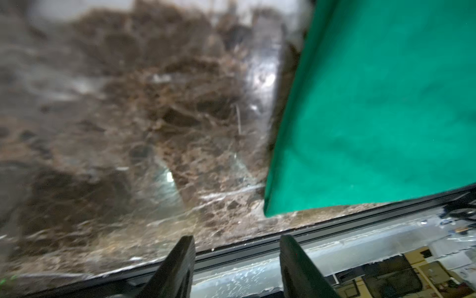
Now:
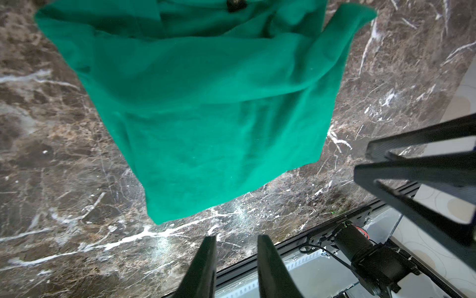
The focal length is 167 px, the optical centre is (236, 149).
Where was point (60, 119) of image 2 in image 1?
out of view
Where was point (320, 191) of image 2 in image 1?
out of view
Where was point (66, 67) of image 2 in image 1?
out of view
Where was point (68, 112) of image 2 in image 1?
out of view
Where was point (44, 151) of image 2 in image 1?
out of view
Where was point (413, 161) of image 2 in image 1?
moved
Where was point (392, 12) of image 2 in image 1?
out of view
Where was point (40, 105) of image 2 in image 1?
out of view
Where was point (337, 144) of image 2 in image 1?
out of view
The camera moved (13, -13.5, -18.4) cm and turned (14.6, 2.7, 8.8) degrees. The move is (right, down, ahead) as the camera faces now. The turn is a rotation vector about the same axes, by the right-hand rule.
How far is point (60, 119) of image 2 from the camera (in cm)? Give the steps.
Match in image 1: out of view, so can't triangulate
Estimated depth ≈ 14.7 cm
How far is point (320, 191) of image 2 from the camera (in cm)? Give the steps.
Match in image 1: out of view, so can't triangulate
Estimated depth ≈ 33.7 cm
